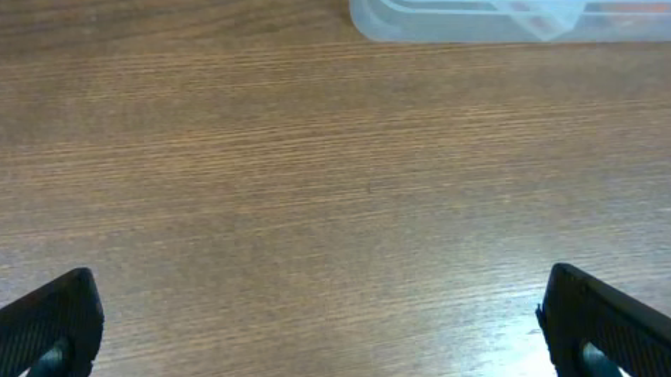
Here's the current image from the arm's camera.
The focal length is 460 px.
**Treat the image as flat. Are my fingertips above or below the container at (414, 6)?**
Below.

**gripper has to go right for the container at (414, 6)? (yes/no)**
Yes

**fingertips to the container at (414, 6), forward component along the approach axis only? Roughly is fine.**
12cm forward.

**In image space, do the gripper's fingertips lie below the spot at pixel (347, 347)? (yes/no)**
No.

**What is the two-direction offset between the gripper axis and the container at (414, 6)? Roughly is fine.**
4cm right, 3cm up.

